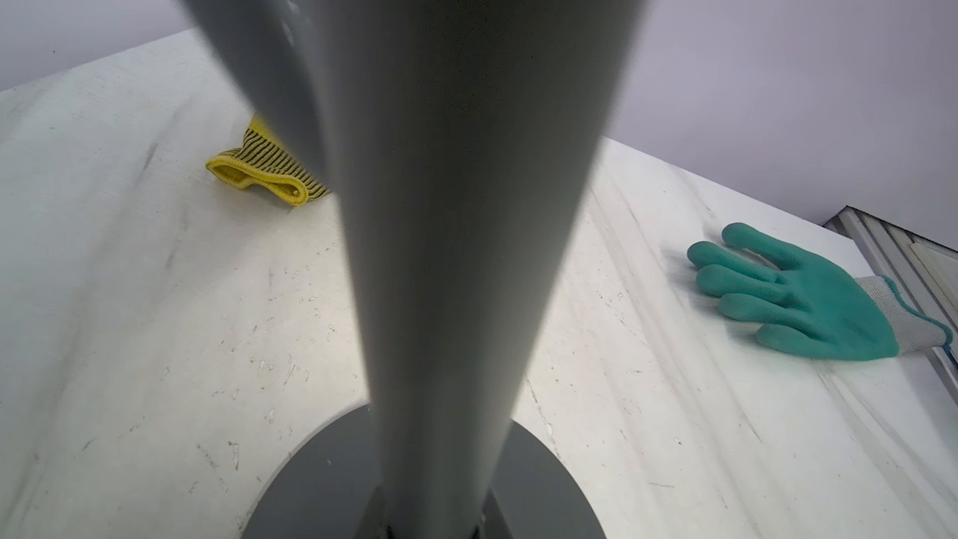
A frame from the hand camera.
**Question:** Please check if the fingers are aligned to the yellow glove @ (259, 163) within 2 inches. (yes/no)
**Answer:** no

**Question:** How far forward until the jaws are level with the yellow glove @ (259, 163)? I need it in inches. Digits only.
**Answer:** 7.3

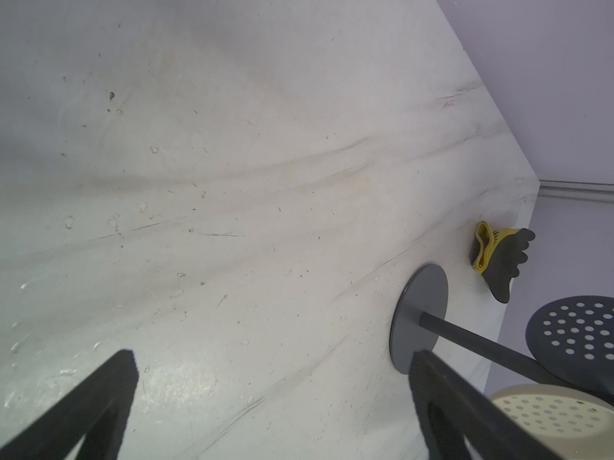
**Question:** How far forward until the jaws are level with the cream perforated utensil @ (580, 427)? I need it in inches. Digits only.
**Answer:** 3.1

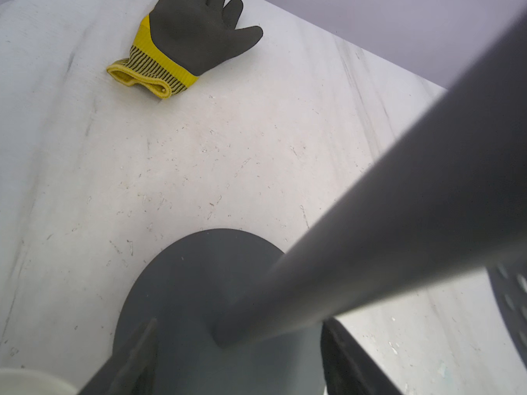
**Question:** How far forward until the jaws are level with the black-and-yellow glove @ (188, 36)? I need it in inches. Digits only.
**Answer:** 10.8

